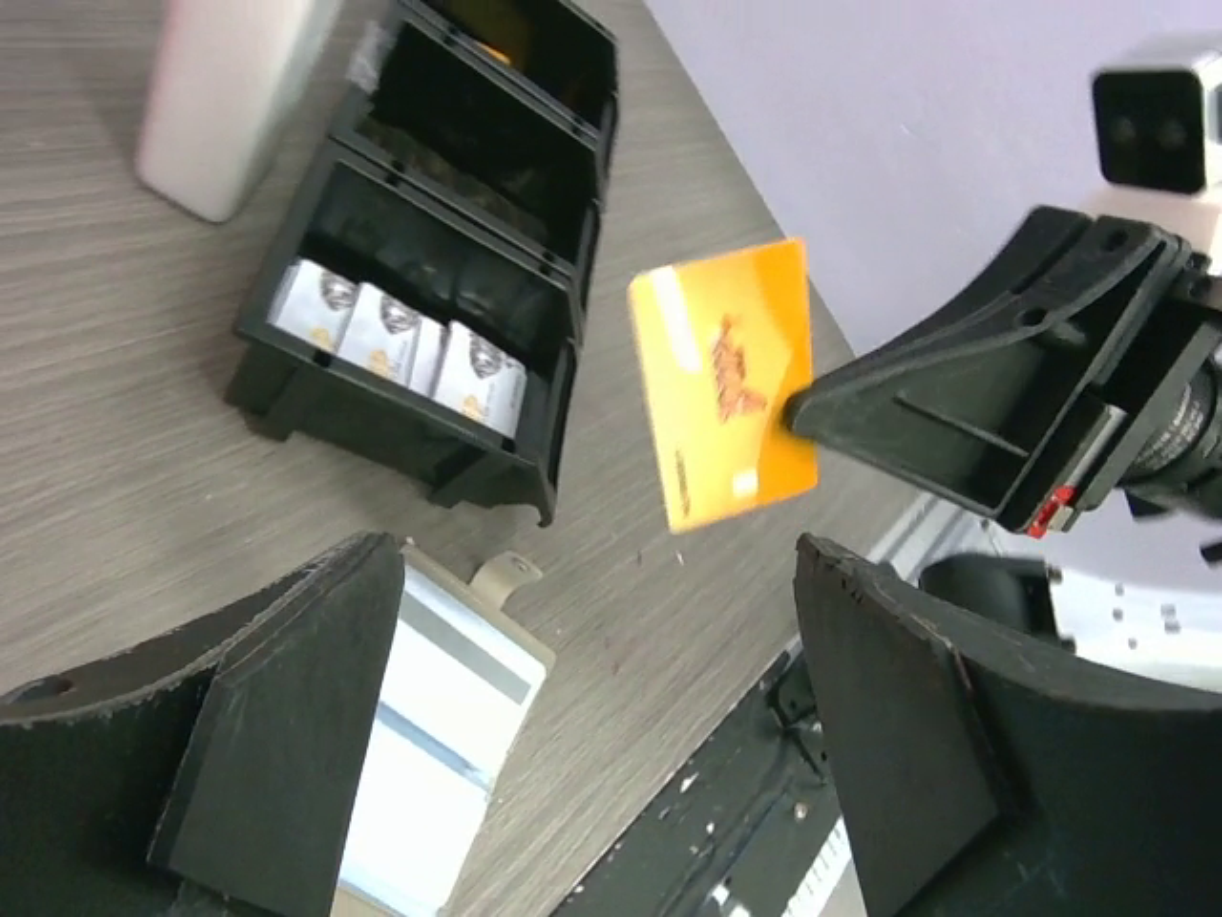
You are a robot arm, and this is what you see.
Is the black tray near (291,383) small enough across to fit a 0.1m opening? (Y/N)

N

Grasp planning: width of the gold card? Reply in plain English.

Close to 0.054m.

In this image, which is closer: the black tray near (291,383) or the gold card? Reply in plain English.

The gold card, I think.

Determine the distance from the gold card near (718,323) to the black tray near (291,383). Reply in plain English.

roughly 0.190m

